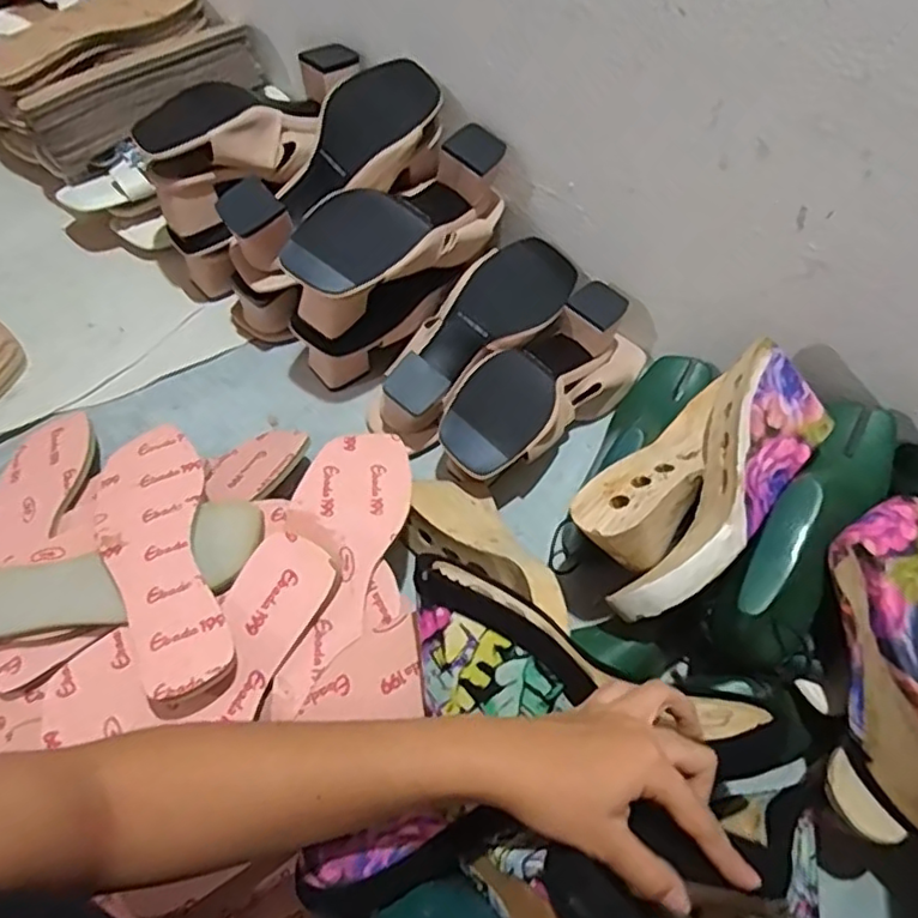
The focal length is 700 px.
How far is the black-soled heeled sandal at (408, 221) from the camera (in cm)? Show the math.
Edge pixels: (283, 268), (507, 148)
Real size ≈ 22.8 cm
Size in the image = √((507 - 283)² + (268 - 148)²) = 254 px
Depth = focal length × real size / size in the image = 700 × 22.8 / 254 = 62.8 cm
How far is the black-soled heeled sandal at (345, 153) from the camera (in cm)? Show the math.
Edge pixels: (242, 255), (430, 76)
Real size ≈ 23.7 cm
Size in the image = √((430 - 242)² + (255 - 76)²) = 260 px
Depth = focal length × real size / size in the image = 700 × 23.7 / 260 = 63.8 cm
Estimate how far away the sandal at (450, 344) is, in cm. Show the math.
Edge pixels: (555, 247), (374, 431)
Real size ≈ 24.9 cm
Size in the image = √((555 - 374)² + (431 - 247)²) = 258 px
Depth = focal length × real size / size in the image = 700 × 24.9 / 258 = 67.6 cm
